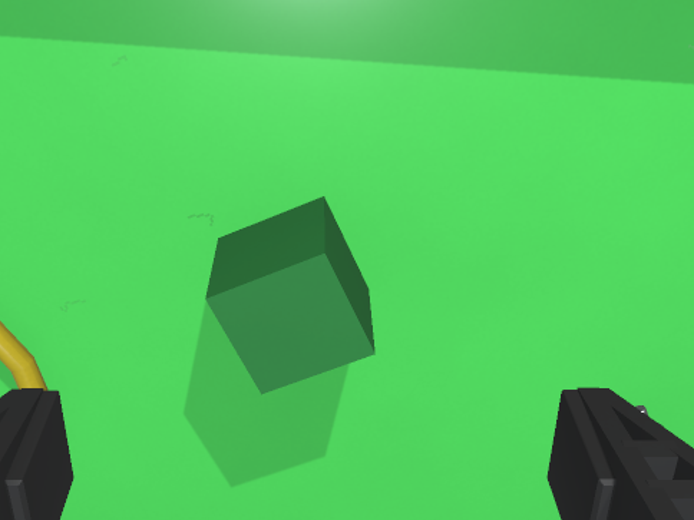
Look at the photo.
Estimate the distance between the camera and the cube at x=291, y=297. Round it. -> 6 inches
What depth would a depth sensor at the camera report for point x=187, y=473? Round it. -> 8 inches
Could you work out the distance between the cube at x=291, y=297 and point x=194, y=9? Round it. -> 2 inches
Please report the distance between the lens and point x=244, y=450. Round it. -> 8 inches
What's the camera's distance to point x=400, y=5? Round it. -> 6 inches
Estimate the distance between the camera and point x=439, y=123. Round it. -> 6 inches
